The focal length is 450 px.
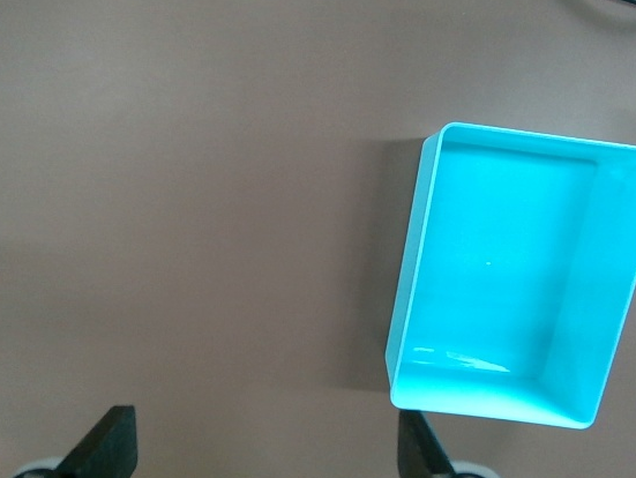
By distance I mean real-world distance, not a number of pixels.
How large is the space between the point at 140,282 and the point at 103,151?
0.172 meters

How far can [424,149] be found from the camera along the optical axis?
0.541m

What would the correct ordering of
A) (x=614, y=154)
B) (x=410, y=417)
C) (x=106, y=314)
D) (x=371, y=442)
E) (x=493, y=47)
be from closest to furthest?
(x=410, y=417) < (x=614, y=154) < (x=493, y=47) < (x=106, y=314) < (x=371, y=442)

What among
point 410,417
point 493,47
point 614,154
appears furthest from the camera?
point 493,47

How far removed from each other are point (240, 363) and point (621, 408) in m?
0.539

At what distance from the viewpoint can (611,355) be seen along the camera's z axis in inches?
20.10

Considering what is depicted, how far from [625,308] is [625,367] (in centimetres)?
17.6

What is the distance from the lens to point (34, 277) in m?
0.575

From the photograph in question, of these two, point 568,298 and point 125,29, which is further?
point 568,298

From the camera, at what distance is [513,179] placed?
1.867 feet

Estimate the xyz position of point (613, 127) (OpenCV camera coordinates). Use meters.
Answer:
(0.361, -0.136, 0.561)

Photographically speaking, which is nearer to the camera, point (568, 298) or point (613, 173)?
point (613, 173)

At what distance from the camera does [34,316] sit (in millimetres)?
585

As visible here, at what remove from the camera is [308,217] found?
57.1cm

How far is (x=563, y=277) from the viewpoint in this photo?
23.42 inches

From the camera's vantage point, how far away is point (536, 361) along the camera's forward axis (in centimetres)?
61.6

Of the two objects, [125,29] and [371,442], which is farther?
[371,442]

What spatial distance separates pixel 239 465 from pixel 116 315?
0.282 meters

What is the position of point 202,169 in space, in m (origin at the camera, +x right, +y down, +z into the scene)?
(-0.145, -0.087, 0.556)

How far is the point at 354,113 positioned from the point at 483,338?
0.344 meters

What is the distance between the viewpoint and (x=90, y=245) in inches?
22.41

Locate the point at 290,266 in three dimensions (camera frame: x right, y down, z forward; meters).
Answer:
(-0.037, 0.036, 0.582)

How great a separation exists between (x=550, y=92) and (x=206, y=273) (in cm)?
48.1
